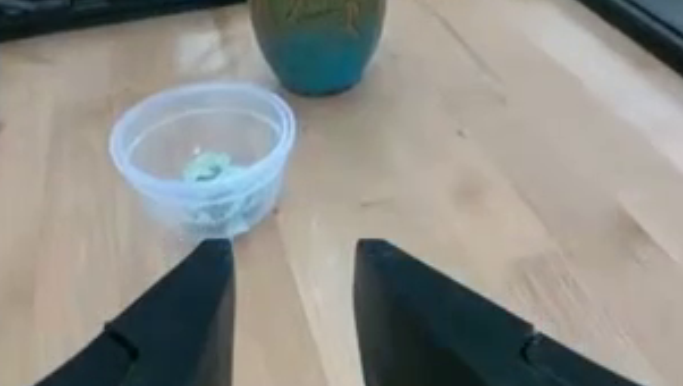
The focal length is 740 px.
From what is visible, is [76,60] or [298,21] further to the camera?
[76,60]

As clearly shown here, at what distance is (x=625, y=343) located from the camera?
363 mm

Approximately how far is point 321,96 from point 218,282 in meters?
0.453

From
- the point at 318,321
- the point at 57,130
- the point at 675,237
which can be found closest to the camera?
the point at 318,321

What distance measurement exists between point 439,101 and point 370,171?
0.308 ft

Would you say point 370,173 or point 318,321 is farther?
point 370,173

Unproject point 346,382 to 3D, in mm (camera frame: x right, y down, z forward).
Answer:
(0, 86, 344)

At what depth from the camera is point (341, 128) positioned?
502 mm

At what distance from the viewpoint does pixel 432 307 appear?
8.4cm

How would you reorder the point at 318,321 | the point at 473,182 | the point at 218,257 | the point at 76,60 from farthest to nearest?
the point at 76,60 → the point at 473,182 → the point at 318,321 → the point at 218,257

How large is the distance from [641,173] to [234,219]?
0.239 metres

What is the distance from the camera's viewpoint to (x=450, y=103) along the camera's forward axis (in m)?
0.524

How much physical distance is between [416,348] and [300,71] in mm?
440

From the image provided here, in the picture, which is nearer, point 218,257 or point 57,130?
point 218,257

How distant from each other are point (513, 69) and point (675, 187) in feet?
0.500

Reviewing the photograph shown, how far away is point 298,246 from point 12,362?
0.162m

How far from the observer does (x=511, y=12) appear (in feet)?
2.071

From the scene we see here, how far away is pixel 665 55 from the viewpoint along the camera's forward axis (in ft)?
1.827

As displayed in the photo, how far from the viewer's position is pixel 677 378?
13.75 inches

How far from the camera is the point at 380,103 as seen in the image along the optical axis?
0.526m

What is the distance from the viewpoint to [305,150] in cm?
48.4

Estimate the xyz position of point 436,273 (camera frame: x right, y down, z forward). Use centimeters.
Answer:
(1.1, 1.0, 9.6)

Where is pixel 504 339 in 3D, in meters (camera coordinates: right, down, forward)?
(0.016, 0.014, 0.078)
